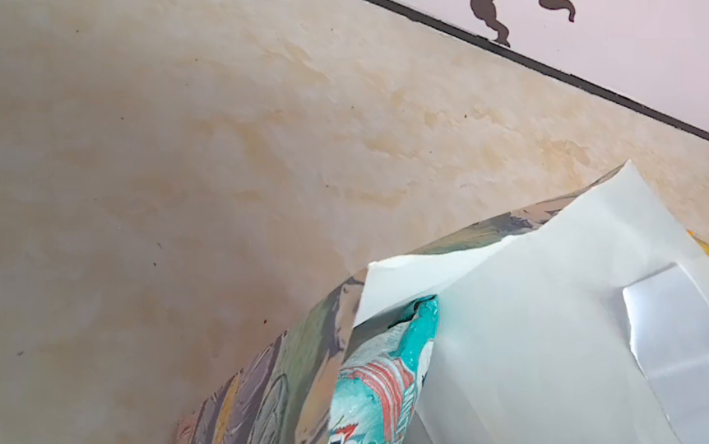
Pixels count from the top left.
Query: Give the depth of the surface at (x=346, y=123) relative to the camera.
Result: 48.9cm
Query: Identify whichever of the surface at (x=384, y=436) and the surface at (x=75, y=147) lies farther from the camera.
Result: the surface at (x=75, y=147)
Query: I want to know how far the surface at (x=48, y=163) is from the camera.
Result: 38.4cm
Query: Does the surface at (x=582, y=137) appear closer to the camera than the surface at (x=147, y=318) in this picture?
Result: no
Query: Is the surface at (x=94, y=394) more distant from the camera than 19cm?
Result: yes
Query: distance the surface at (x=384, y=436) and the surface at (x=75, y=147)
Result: 26.8cm
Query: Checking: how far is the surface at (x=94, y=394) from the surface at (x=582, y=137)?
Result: 53.2cm
